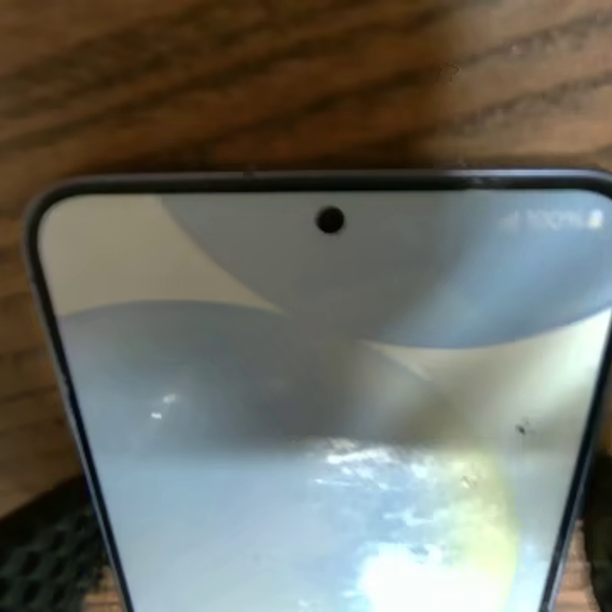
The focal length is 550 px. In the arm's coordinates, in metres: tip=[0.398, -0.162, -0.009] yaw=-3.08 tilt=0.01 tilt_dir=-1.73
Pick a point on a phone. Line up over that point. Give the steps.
Phone: at (334, 332)
Spot straight below the gripper: (320, 502)
Offset right in the image ≈ 0.001 m
Offset up in the image ≈ 0.037 m
Image right, in the arm's axes = (cos(yaw), sin(yaw)) = (cos(-3.08), sin(-3.08)) = (-0.998, -0.062)
Image up, in the arm's axes = (-sin(yaw), cos(yaw)) = (0.062, -0.998)
Move = offset right × image right + offset up × image up = 0.001 × (-0.998, -0.062) + 0.037 × (0.062, -0.998) = (0.001, -0.037) m
Goal = tip + move = (0.398, -0.162) + (0.001, -0.037) = (0.399, -0.199) m
Length of the move = √(0.001² + (-0.037)²) = 0.037 m
Lined up before the move (within 0.02 m)? 0.037 ≥ 0.02, so no
